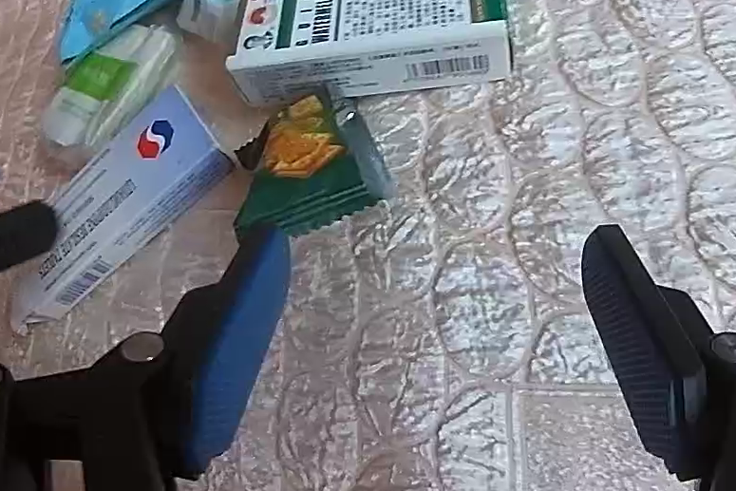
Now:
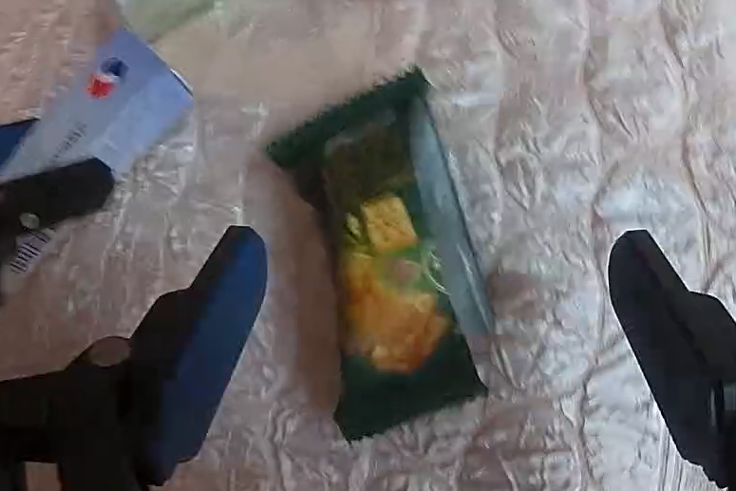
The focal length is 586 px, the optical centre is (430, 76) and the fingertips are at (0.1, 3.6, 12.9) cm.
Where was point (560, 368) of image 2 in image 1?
[416, 420]
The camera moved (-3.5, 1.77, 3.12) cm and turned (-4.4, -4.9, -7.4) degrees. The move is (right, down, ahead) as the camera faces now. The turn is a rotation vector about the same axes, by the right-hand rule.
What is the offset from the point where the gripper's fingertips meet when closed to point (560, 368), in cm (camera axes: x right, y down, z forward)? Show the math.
Same point in image 1: (416, 420)
Lens distortion: too large to triangulate
Depth by eye ≈ 12.8 cm
Right of the camera ≈ 3.2 cm
Down from the camera ≈ 7.1 cm
From the fingertips = (right, down, depth) − fingertips = (3.2, 7.1, 12.8) − (0.1, 3.6, 12.9) = (3.1, 3.5, -0.1) cm
Between the fingers? no
